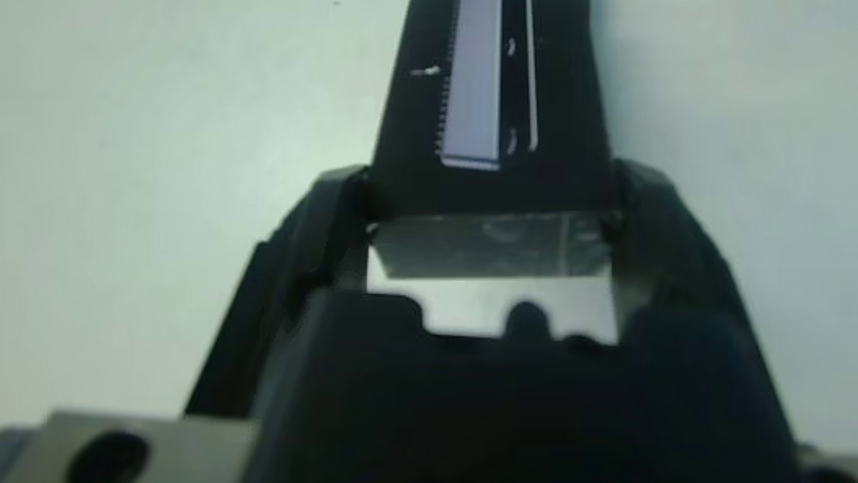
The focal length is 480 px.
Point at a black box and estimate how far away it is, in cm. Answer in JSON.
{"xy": [490, 177], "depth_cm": 10.6}
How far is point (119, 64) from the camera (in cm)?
24.1
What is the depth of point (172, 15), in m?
0.24
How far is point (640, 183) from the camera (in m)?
0.10
